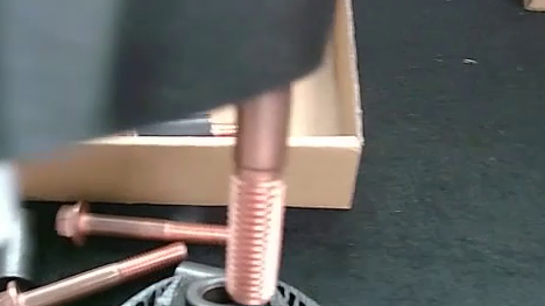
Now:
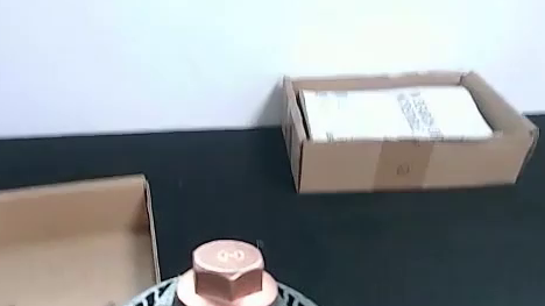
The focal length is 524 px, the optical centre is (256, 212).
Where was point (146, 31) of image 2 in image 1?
out of view
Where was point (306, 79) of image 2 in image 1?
out of view
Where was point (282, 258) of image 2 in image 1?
[499, 80]
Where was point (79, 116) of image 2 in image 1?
out of view
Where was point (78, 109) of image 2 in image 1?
out of view
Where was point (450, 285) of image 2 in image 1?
out of view
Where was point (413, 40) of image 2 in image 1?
out of view
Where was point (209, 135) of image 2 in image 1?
out of view
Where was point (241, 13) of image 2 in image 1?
out of view
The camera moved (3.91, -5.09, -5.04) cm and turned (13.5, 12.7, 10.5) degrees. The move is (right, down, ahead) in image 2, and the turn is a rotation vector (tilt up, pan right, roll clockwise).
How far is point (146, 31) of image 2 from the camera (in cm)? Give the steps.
Same point in image 1: out of view, so can't triangulate
Estimated depth ~ 44.8 cm
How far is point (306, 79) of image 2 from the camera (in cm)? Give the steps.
Same point in image 1: out of view, so can't triangulate
Estimated depth ~ 48.0 cm
